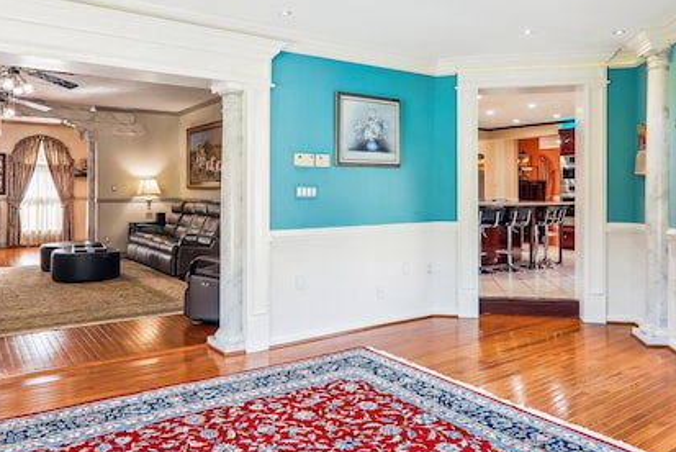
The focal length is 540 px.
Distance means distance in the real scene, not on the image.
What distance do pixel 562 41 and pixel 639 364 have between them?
113 inches

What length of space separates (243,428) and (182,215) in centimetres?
660

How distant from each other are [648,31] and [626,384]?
289cm

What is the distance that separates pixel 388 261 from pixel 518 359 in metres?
1.62

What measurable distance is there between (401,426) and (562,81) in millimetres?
3976

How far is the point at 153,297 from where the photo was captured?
656 centimetres

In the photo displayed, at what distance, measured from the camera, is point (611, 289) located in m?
5.57

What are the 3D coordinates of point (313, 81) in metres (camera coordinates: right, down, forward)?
(-0.23, -1.33, 4.91)

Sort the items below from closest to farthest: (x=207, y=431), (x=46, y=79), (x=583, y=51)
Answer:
(x=207, y=431) < (x=583, y=51) < (x=46, y=79)

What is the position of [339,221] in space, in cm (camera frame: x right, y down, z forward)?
(2, -5, 517)

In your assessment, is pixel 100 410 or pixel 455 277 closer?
pixel 100 410

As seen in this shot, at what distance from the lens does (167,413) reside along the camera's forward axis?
3309 mm

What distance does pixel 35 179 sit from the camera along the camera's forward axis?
1168cm

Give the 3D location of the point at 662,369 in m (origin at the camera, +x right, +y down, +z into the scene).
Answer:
(2.46, 1.08, 4.22)

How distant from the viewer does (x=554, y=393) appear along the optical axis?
3.68 meters

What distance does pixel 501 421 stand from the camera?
10.5 feet

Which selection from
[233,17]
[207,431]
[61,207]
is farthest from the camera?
[61,207]

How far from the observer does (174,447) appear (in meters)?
2.87

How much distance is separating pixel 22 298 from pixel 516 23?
6.08 meters

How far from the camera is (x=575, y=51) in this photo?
5.28 m

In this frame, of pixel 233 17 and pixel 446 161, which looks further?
pixel 446 161

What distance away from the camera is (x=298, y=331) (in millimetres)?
4935

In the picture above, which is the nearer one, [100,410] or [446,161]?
[100,410]
